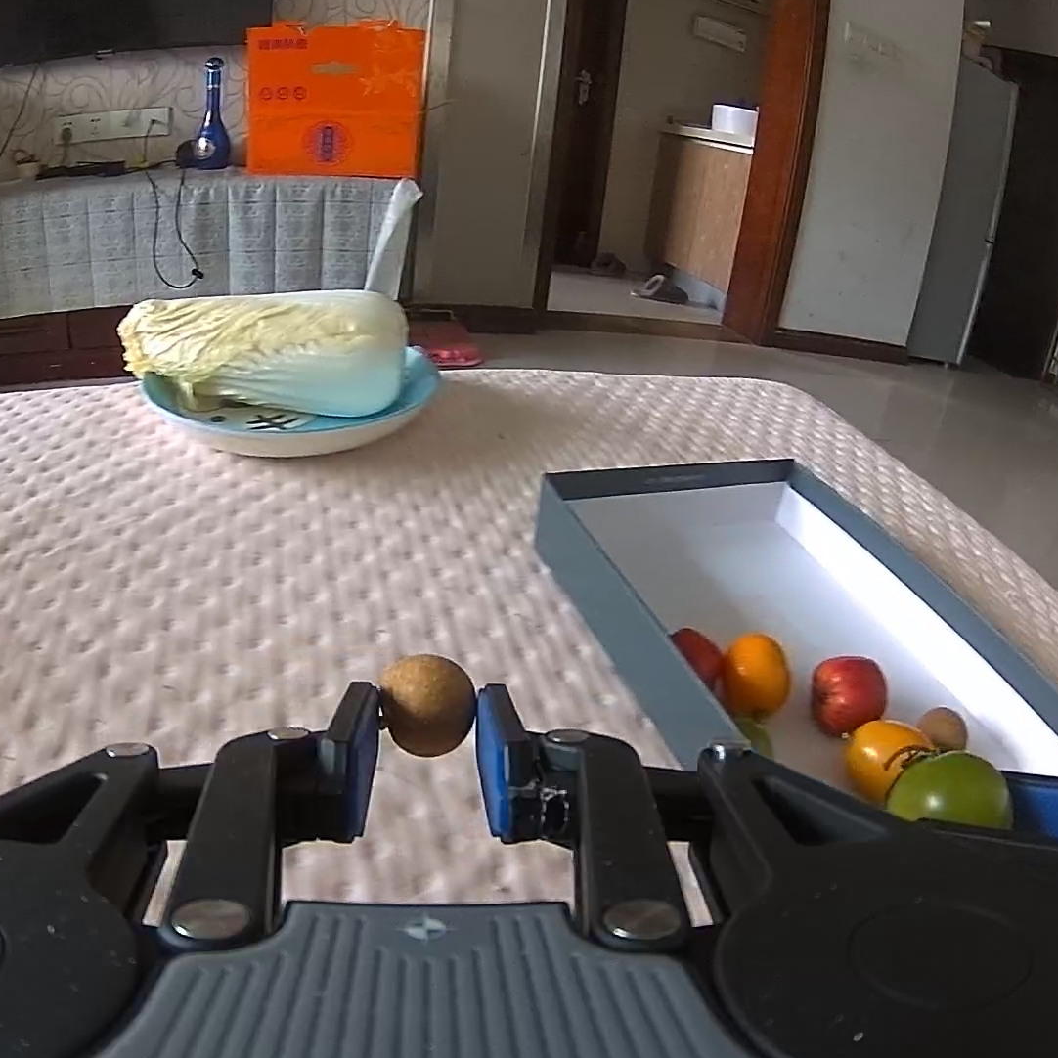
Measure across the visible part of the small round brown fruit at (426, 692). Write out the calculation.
Physical size ≈ 2.2 cm
Edges: (421, 654), (436, 756)
Size in the image = √((436 - 421)² + (756 - 654)²) = 103 px
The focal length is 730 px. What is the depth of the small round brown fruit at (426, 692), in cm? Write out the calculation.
Distance = focal length × physical size / size in the image = 730 × 2.2 / 103 = 15.6 cm
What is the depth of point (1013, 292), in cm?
286.7
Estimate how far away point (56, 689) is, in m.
0.263
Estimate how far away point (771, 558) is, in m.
0.380
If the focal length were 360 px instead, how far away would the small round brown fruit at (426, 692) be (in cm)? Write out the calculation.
Distance = focal length × physical size / size in the image = 360 × 2.2 / 103 = 7.7 cm
